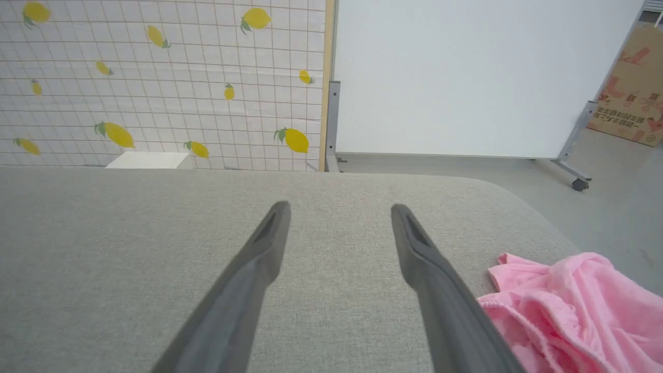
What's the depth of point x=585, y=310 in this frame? 178 mm
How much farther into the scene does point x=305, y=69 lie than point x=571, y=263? 481 mm
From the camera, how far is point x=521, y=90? 922 mm
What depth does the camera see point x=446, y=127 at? 988 mm
